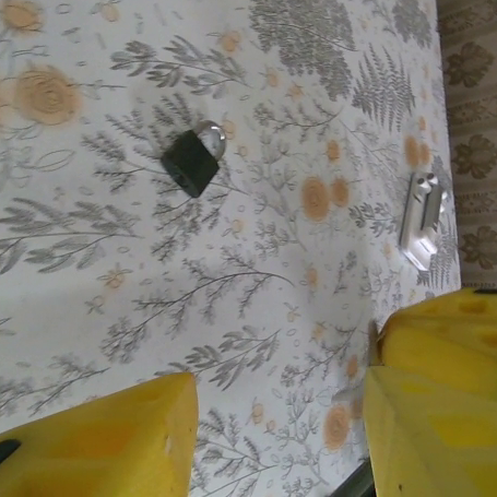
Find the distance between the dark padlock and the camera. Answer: Approx. 25.6 cm.
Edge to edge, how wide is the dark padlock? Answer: Approx. 3.1 cm.
